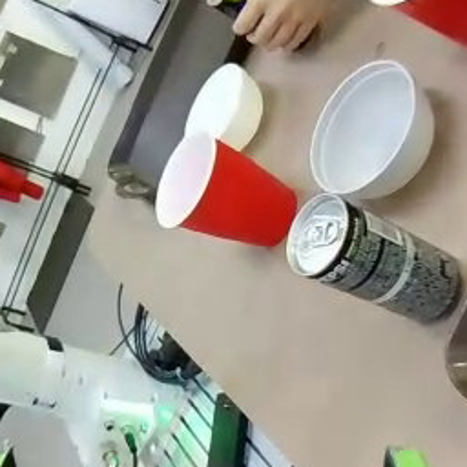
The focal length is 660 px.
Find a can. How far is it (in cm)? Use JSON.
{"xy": [342, 247], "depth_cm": 36.7}
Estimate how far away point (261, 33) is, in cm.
66.2
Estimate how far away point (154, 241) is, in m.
0.87
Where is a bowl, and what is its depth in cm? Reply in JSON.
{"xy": [374, 128], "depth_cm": 52.9}
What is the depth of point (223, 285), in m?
0.69
